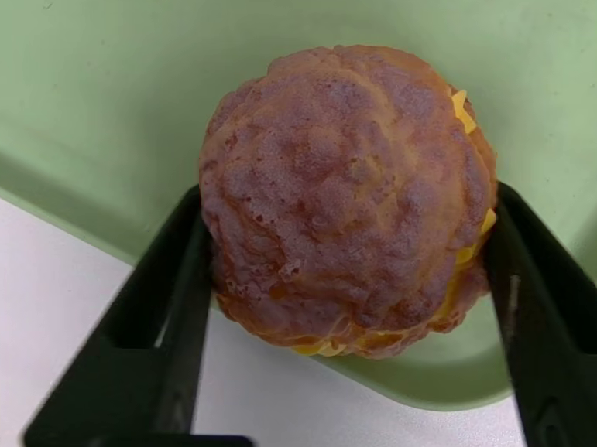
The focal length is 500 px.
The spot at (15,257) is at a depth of 159 mm.
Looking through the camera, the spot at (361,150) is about 86 mm away.
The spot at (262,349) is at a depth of 159 mm.
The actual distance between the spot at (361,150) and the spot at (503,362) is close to 98 mm.
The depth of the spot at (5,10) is 140 mm.
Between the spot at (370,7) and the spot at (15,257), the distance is 131 mm.
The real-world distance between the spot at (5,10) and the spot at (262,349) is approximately 124 mm.
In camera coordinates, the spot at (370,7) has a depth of 133 mm.
